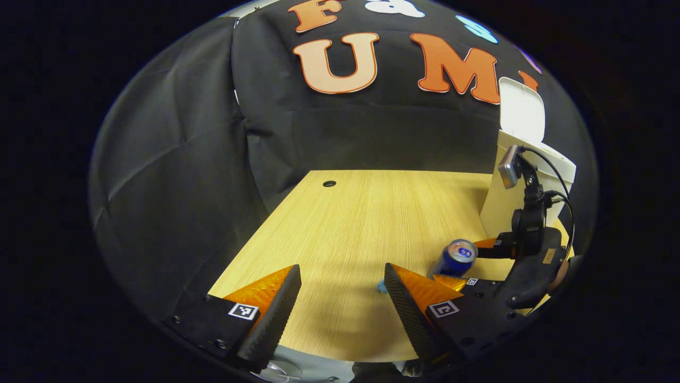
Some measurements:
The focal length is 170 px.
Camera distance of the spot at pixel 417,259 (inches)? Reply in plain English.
11.1 inches or so.

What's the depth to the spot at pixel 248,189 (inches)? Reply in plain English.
The camera is 27.7 inches from the spot at pixel 248,189.

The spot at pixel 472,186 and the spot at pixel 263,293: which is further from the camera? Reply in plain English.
I'd go with the spot at pixel 472,186.

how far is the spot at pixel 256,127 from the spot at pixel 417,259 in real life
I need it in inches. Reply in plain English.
Around 30.5 inches, point to point.

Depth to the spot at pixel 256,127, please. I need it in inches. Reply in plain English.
About 24.6 inches.

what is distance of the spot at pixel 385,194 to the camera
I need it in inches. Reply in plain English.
The camera is 19.8 inches from the spot at pixel 385,194.

